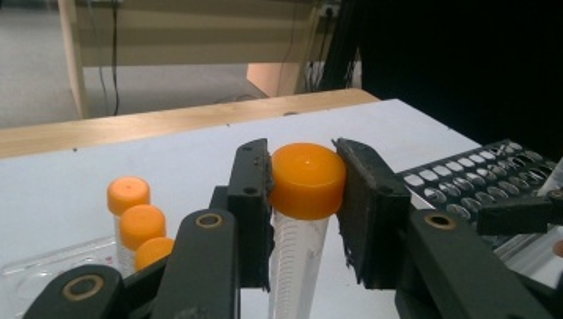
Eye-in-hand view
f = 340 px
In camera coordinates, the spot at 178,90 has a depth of 2.106 metres.
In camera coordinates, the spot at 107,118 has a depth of 0.478 metres.
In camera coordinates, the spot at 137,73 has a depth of 2.204 metres.
